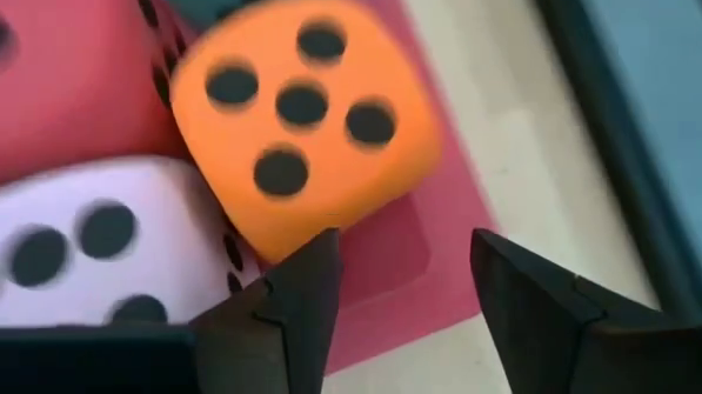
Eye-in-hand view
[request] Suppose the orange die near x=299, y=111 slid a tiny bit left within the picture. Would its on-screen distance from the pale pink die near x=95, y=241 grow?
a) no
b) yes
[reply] a
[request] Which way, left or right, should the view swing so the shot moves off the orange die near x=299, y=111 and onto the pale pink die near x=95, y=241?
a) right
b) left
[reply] b
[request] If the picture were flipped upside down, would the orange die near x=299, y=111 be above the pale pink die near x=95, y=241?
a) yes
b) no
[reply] b
